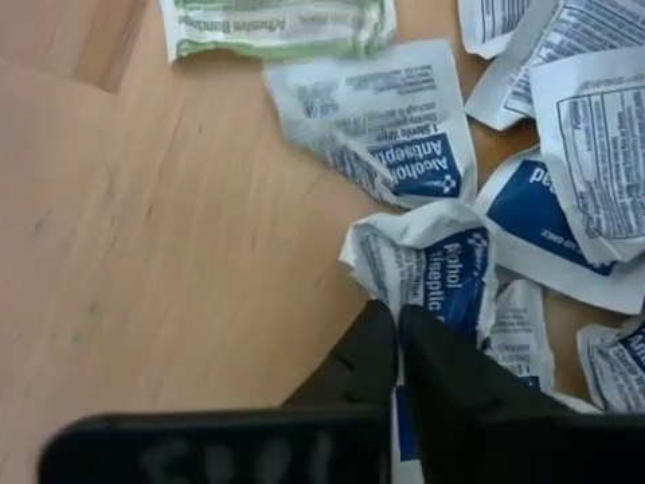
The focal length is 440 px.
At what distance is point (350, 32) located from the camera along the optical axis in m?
0.106

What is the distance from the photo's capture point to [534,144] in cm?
10.9

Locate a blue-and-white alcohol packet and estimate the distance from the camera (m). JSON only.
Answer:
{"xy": [432, 269], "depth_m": 0.102}

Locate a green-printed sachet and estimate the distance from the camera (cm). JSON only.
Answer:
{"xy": [276, 24], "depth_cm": 10.5}

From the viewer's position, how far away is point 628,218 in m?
0.093

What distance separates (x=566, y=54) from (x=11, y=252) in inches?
5.22

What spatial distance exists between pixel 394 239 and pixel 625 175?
2.13 inches

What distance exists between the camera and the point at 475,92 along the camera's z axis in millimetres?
108

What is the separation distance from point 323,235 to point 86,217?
53 mm

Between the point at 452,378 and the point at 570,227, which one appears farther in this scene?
the point at 570,227

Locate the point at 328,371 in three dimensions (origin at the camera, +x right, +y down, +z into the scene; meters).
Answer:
(0.001, 0.021, 0.070)

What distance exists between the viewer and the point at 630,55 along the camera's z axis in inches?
3.57

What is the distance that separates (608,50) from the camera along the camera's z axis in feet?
0.305

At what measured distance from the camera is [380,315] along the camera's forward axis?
0.096 metres

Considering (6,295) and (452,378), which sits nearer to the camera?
(452,378)

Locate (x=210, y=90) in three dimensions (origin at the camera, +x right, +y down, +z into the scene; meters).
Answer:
(-0.026, -0.035, 0.105)

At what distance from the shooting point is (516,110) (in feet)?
0.340

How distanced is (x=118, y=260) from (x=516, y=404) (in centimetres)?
8.7
